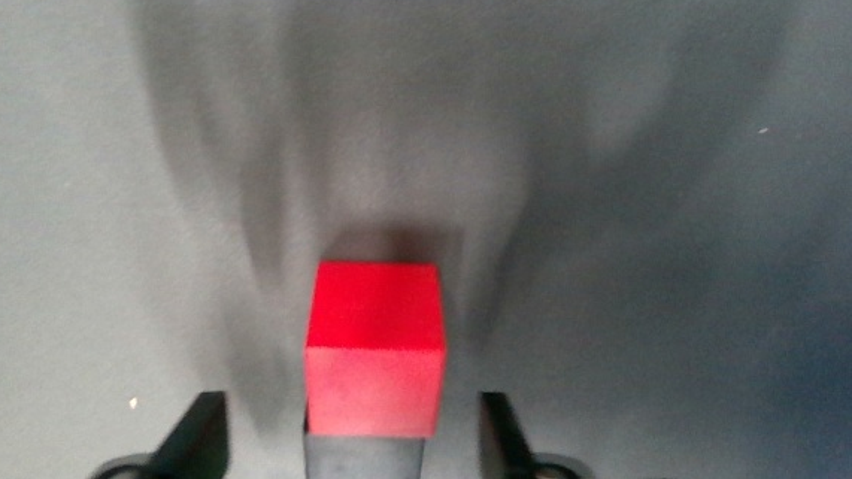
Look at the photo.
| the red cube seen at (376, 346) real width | 3.2 cm |
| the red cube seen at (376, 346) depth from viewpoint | 13.5 cm |
